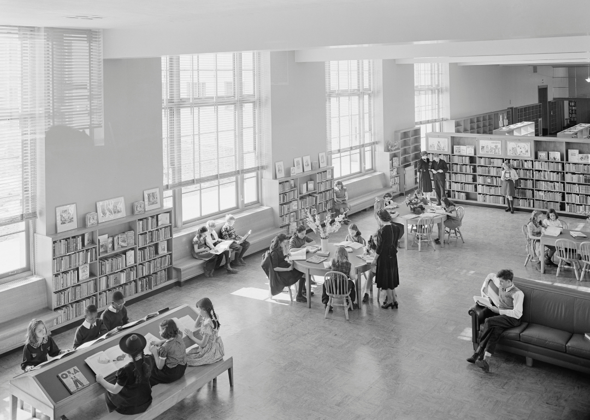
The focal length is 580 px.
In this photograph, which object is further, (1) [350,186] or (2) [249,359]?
(1) [350,186]

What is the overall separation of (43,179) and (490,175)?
11.3m

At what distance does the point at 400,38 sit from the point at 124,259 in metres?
5.35

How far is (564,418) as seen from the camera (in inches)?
225

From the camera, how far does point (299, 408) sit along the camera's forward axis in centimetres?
599

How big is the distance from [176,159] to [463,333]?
217 inches

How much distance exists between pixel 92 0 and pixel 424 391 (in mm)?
5163

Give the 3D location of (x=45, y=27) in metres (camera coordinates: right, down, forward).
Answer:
(-3.30, -2.42, 7.68)

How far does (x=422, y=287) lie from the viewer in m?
9.51

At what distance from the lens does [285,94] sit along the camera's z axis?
482 inches

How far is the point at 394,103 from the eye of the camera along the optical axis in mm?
16391

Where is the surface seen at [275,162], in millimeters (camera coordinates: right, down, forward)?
(-416, -997, 12109)

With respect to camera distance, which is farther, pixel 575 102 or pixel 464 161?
pixel 575 102

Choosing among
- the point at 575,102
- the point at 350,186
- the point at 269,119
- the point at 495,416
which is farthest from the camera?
the point at 575,102

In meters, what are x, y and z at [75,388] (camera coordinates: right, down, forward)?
(-2.04, 1.65, 5.38)

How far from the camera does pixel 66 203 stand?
8203 millimetres

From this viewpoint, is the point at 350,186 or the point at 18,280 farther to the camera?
the point at 350,186

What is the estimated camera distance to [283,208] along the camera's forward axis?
1231cm

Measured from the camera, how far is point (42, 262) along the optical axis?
801 cm

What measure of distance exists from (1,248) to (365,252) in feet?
17.0

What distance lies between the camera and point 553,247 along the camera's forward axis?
10.3 metres

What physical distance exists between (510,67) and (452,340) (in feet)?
63.2

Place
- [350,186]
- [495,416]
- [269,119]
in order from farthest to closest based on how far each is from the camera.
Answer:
[350,186] > [269,119] > [495,416]
